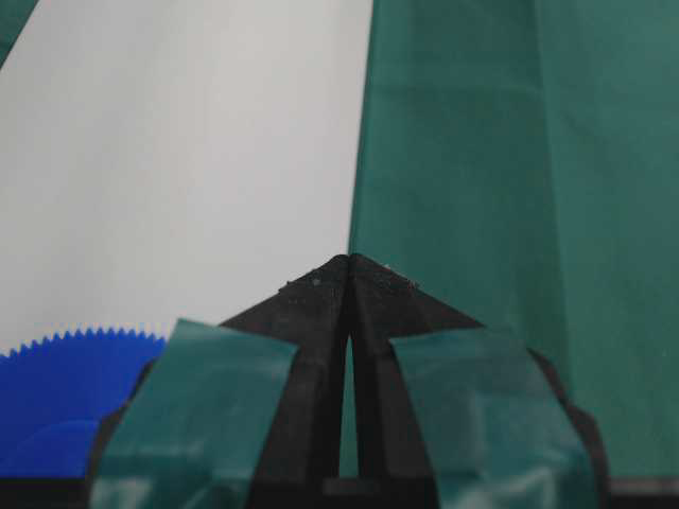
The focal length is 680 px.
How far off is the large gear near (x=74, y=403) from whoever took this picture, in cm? 26.5 cm
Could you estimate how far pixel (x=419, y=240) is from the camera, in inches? 13.1 in
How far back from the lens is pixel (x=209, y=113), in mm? 365 mm
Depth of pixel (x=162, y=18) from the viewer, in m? 0.407 m
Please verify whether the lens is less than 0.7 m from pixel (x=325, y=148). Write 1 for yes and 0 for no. 1
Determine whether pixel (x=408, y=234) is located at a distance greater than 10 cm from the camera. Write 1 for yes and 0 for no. 1
